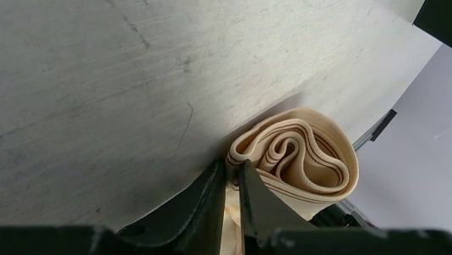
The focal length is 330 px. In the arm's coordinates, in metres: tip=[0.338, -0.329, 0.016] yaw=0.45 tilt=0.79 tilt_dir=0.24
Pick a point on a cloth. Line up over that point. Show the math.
Cloth: pixel (303, 156)
Where the gripper would land: (231, 164)
Gap right in the image ≈ 0.029 m
Gap up in the image ≈ -0.004 m
Image right, in the arm's axes = (cos(yaw), sin(yaw)) = (cos(0.45), sin(0.45)) = (0.900, 0.435)
Image up, in the arm's axes = (-sin(yaw), cos(yaw)) = (-0.435, 0.900)
Move = gap right × image right + gap up × image up = 0.029 × (0.900, 0.435) + (-0.004) × (-0.435, 0.900) = (0.028, 0.009) m
Target = tip + move = (0.338, -0.329) + (0.028, 0.009) = (0.366, -0.320) m
Distance to move = √(0.028² + 0.009²) = 0.029 m
Already lined up (within 0.02 m)? 0.029 ≥ 0.02, so no
